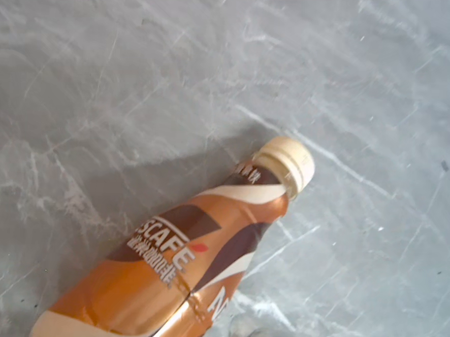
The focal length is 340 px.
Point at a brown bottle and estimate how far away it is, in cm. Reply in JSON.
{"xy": [118, 332], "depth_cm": 13.8}
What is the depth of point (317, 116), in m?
0.226
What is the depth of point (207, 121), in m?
0.212
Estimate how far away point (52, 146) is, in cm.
19.5
